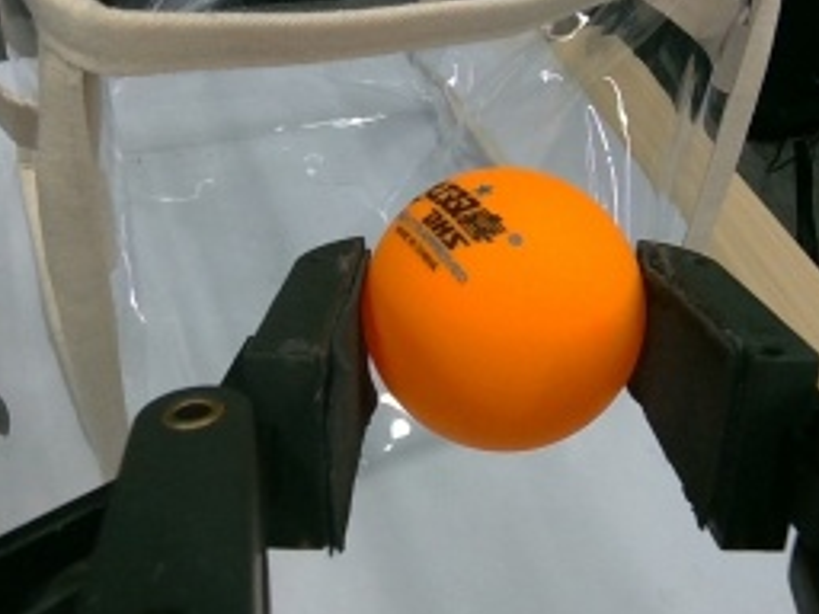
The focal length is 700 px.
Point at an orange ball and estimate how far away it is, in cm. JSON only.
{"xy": [503, 308], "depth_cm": 6.9}
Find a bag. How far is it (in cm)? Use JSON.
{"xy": [497, 62], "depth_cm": 46.8}
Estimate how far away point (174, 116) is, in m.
0.384
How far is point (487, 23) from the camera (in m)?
0.144
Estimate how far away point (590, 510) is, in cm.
30.6
